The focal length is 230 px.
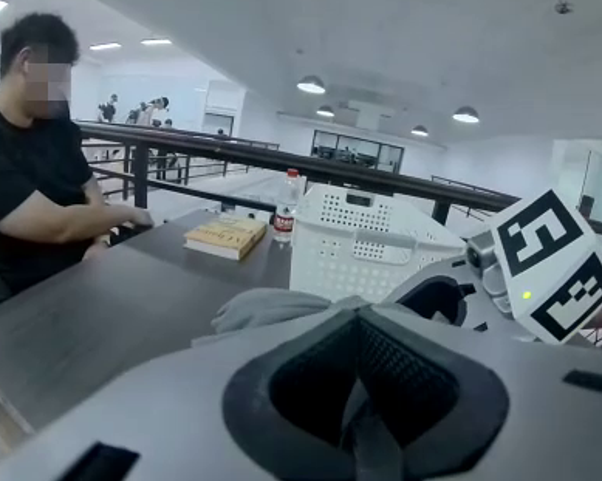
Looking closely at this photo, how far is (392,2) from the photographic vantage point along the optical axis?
189.6 cm

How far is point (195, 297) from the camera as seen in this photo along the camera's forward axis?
0.445 metres

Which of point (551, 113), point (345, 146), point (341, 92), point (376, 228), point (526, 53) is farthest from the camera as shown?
point (345, 146)

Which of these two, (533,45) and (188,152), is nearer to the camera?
(188,152)

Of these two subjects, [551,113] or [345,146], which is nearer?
[551,113]

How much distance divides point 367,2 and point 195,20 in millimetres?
2342

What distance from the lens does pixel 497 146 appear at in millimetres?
3676

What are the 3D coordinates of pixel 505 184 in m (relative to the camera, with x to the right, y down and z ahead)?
(4.105, -0.966, 3.512)

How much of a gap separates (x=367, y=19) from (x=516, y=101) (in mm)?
3295

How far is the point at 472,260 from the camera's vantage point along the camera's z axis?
156mm

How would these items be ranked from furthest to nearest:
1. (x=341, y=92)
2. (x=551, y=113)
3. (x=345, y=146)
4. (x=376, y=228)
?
(x=345, y=146), (x=341, y=92), (x=551, y=113), (x=376, y=228)

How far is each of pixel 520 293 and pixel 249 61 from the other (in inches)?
195.41

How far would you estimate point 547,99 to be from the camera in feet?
6.934

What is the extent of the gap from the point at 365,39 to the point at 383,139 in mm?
3222

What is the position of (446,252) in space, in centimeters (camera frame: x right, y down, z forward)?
(20.2, 2.5, 29.2)

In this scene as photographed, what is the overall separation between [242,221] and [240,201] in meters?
0.255

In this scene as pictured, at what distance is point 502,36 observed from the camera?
5.334 ft

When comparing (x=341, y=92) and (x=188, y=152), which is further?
(x=341, y=92)

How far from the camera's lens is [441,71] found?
3.025m

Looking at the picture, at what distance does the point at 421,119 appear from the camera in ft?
16.449

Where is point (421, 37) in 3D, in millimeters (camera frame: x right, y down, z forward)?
(1752, -3074, 2384)

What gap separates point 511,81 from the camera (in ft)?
7.817

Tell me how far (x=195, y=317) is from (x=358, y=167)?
725 mm
